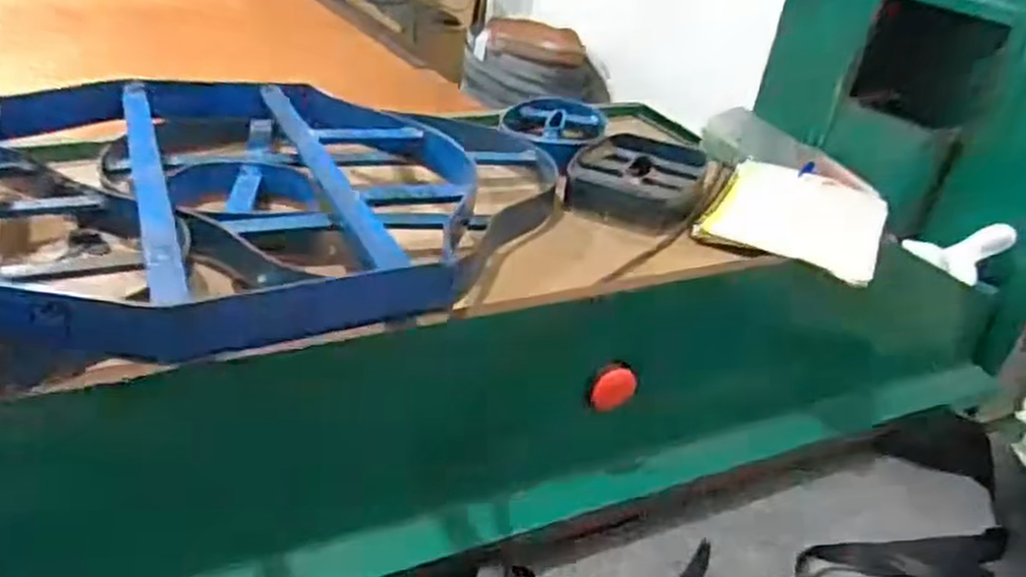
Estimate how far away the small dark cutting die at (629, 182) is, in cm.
73.2
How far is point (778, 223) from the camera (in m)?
0.707
